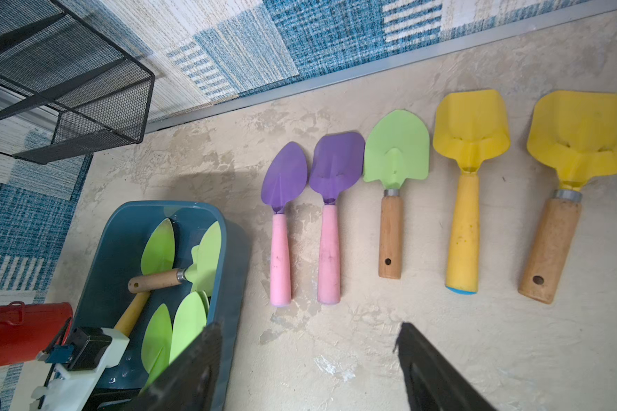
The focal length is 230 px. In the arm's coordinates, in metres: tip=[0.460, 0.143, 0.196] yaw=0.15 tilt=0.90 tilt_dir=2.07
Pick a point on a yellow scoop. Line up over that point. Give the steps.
Yellow scoop: pixel (470, 140)
Spot straight below the gripper: (377, 317)
Error right in the picture ≈ 0.108 m
Error up in the picture ≈ 0.153 m
Picture right, in the arm's axes = (cos(yaw), sin(yaw)) = (cos(0.15), sin(0.15)) = (0.989, 0.149)
Picture up, in the arm's axes = (-sin(yaw), cos(yaw)) = (-0.149, 0.989)
Move = error right × picture right + error up × picture up = 0.108 × (0.989, 0.149) + 0.153 × (-0.149, 0.989) = (0.084, 0.167) m
Target = tip + move = (0.460, 0.143) + (0.084, 0.167) = (0.544, 0.310) m
Distance to move = √(0.084² + 0.167²) = 0.187 m
Lined up before the move (within 0.02 m)? 0.187 ≥ 0.02, so no
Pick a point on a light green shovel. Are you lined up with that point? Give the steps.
Light green shovel: pixel (398, 140)
Spot straight below the gripper: (377, 317)
Error right in the picture ≈ 0.044 m
Error up in the picture ≈ 0.182 m
Picture right, in the arm's axes = (cos(yaw), sin(yaw)) = (cos(0.15), sin(0.15)) = (0.989, 0.149)
Picture up, in the arm's axes = (-sin(yaw), cos(yaw)) = (-0.149, 0.989)
Move = error right × picture right + error up × picture up = 0.044 × (0.989, 0.149) + 0.182 × (-0.149, 0.989) = (0.016, 0.187) m
Target = tip + move = (0.460, 0.143) + (0.016, 0.187) = (0.476, 0.330) m
Distance to move = √(0.016² + 0.187²) = 0.188 m
Lined up (within 0.02 m)? 0.188 ≥ 0.02, so no
